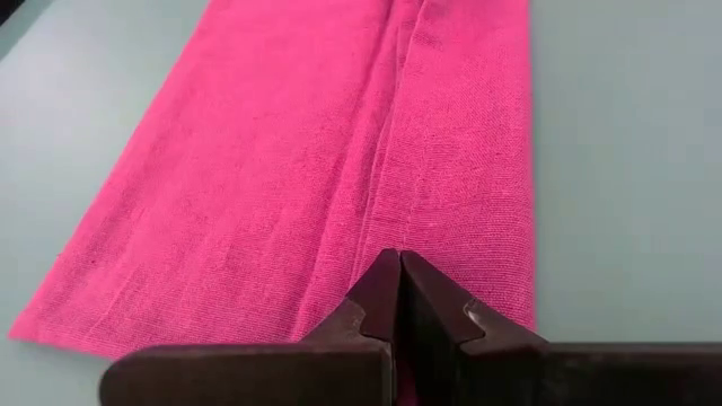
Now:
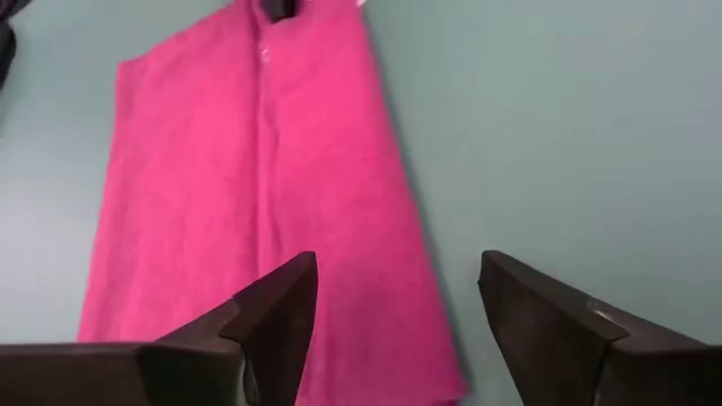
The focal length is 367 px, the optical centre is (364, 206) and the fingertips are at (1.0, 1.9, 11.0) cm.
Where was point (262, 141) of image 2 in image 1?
[372, 91]
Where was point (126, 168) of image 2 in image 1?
[205, 57]
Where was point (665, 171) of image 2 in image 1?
out of view
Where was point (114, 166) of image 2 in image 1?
[192, 50]
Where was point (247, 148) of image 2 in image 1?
[352, 93]
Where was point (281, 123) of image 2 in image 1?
[406, 79]
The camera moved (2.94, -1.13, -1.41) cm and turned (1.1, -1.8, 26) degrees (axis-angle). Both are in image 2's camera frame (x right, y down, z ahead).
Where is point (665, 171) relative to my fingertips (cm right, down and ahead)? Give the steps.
Same point in image 1: out of view, so can't triangulate
Estimated depth: about 9.9 cm
Right of the camera = (x - centre x) * depth / focal length = (665 - 364) * 9.9 / 367 = 8.1 cm
Down from the camera = (y - centre y) * depth / focal length = (171 - 206) * 9.9 / 367 = -0.9 cm
From the fingertips = (right, down, depth) - fingertips = (8.1, -0.9, 9.9) - (1.0, 1.9, 11.0) = (7.1, -2.8, -1.1) cm
Is that point where the fingertips would close? no
